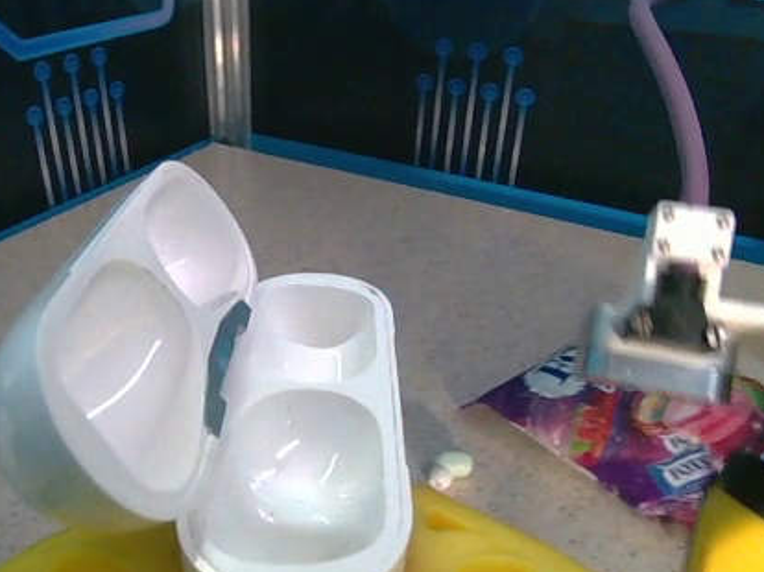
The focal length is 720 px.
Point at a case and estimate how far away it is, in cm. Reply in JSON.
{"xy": [292, 467], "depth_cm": 6.9}
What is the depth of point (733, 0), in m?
0.597
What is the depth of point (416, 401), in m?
0.448
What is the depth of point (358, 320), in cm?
9.7
